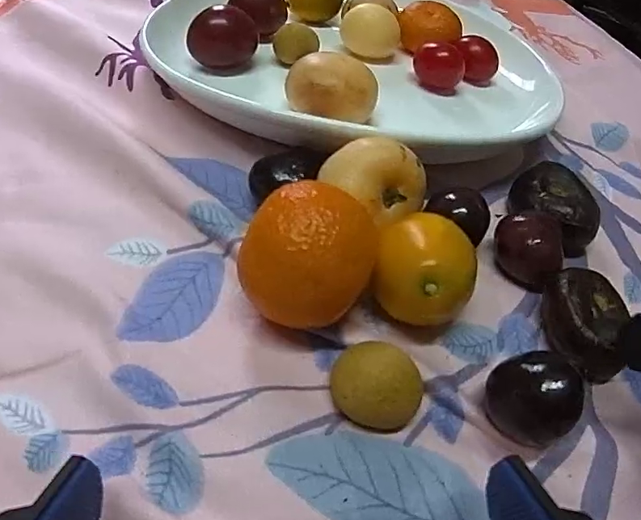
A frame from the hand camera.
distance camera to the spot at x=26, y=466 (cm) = 11.8
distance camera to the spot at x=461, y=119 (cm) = 27.1
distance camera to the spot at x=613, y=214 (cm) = 24.3
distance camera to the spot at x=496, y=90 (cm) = 30.5
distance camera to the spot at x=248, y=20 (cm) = 26.4
